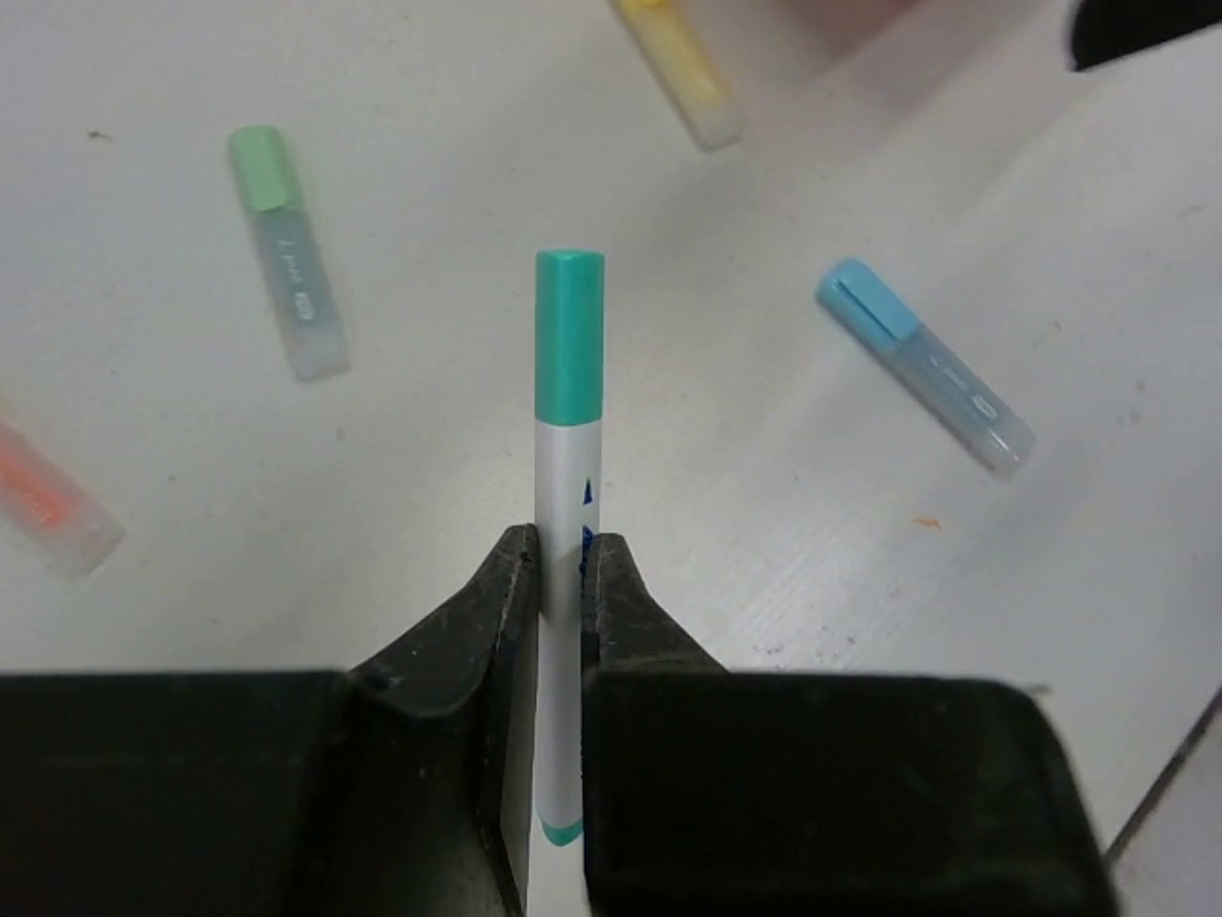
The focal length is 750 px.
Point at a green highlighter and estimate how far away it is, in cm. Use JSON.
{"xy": [291, 277], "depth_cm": 31.4}
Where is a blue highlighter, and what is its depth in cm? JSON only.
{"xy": [927, 363], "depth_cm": 33.3}
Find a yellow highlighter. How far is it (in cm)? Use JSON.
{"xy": [682, 67], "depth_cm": 35.6}
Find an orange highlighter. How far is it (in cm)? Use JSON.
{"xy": [48, 507], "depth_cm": 28.6}
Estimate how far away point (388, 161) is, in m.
0.343
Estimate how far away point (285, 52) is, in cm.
35.0
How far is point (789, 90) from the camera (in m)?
0.370
